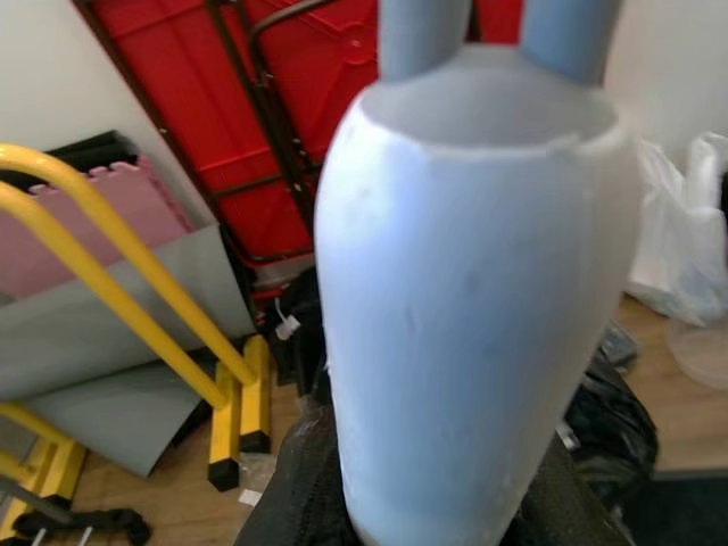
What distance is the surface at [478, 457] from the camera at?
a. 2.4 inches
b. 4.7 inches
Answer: a.
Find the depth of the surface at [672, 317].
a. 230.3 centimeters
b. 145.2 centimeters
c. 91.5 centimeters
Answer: c.
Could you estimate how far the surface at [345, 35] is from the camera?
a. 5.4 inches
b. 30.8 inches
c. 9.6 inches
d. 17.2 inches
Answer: b.
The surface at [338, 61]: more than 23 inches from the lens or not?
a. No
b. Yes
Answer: b.
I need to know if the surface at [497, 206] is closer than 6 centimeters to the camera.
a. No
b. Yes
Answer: b.
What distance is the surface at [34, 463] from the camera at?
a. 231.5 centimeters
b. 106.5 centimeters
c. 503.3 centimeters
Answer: b.
